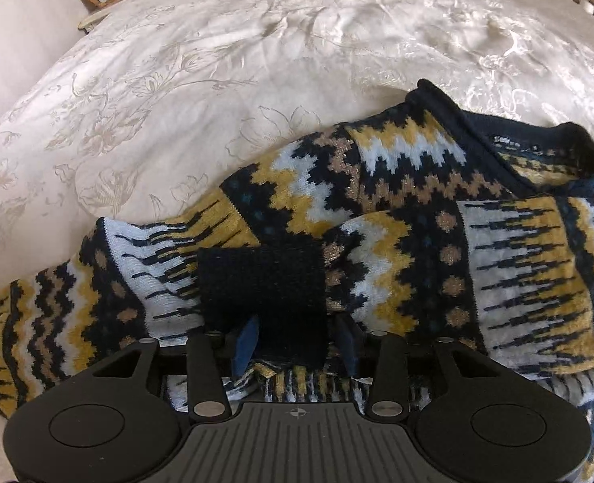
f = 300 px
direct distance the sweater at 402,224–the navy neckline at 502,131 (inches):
5.2
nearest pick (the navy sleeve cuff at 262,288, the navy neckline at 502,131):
navy sleeve cuff
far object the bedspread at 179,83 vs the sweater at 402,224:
bedspread
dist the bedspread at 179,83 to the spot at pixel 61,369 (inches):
9.7
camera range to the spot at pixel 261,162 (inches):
6.6
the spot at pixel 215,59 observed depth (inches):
9.7
